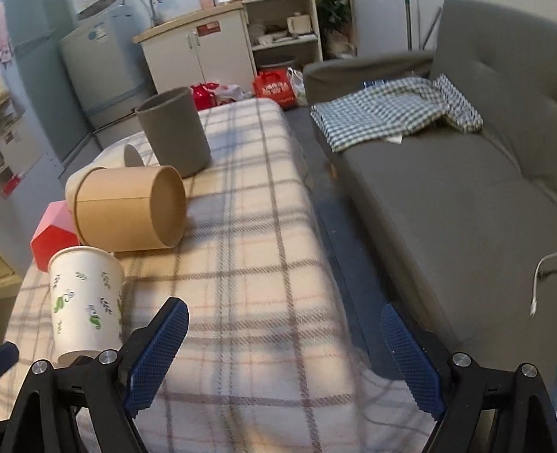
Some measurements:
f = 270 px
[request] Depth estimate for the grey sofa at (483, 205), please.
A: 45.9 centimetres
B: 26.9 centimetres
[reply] A: 45.9 centimetres
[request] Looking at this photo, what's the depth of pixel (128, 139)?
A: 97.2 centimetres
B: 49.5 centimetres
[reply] B: 49.5 centimetres
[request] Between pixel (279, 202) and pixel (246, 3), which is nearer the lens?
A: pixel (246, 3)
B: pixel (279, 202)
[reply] B: pixel (279, 202)
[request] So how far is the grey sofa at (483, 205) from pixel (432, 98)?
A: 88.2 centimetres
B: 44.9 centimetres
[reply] B: 44.9 centimetres
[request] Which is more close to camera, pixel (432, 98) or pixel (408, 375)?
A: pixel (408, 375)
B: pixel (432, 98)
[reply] A: pixel (408, 375)
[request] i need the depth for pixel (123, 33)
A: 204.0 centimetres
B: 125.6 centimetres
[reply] B: 125.6 centimetres
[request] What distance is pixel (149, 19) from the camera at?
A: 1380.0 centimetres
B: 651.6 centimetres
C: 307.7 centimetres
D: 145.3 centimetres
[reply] D: 145.3 centimetres
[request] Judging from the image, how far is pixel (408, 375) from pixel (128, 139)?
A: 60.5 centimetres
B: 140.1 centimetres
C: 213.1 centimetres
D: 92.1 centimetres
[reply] A: 60.5 centimetres
